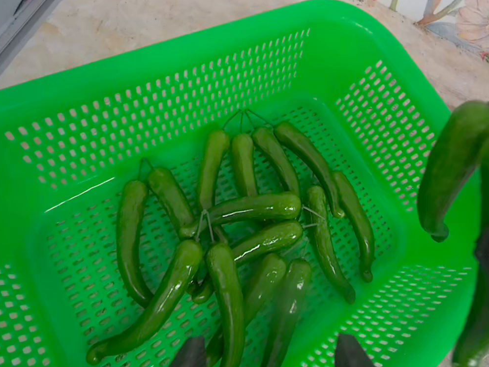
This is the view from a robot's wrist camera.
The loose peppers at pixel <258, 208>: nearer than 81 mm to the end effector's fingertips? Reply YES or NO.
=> NO.
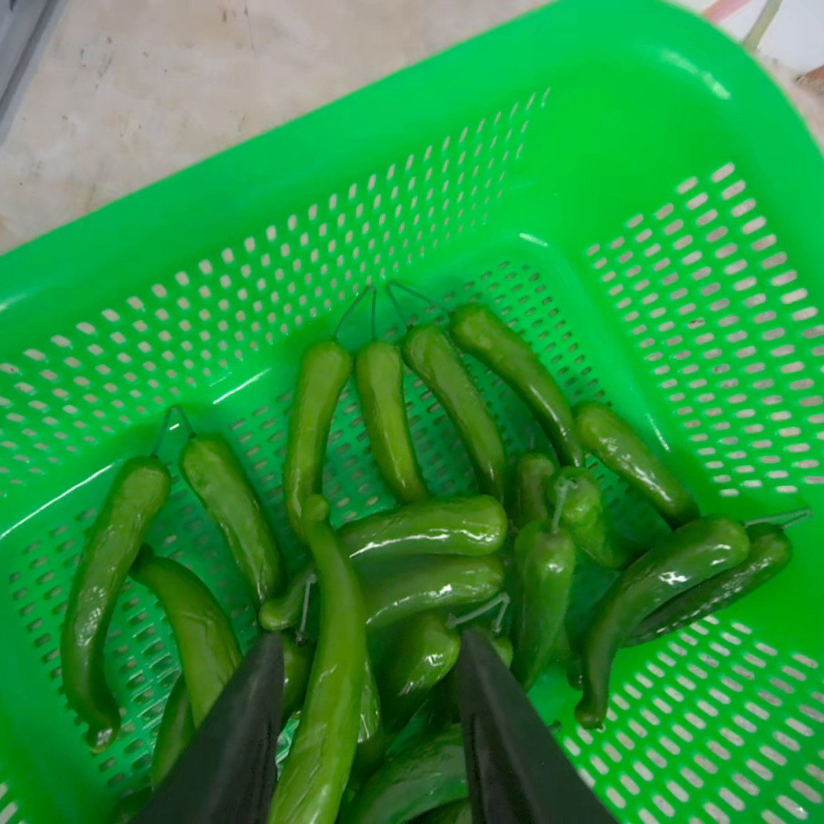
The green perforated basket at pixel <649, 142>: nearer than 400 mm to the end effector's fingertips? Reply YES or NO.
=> YES.
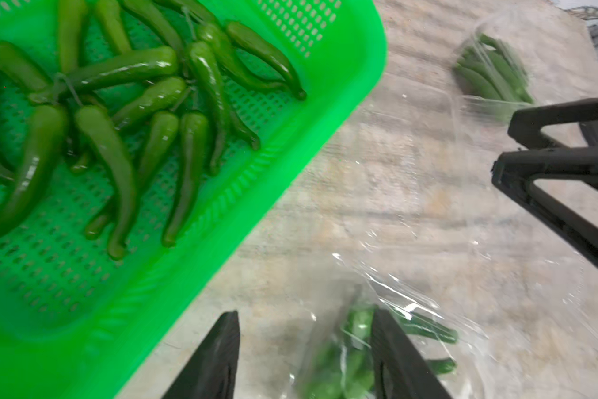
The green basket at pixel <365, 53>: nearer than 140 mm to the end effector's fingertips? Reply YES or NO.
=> NO.
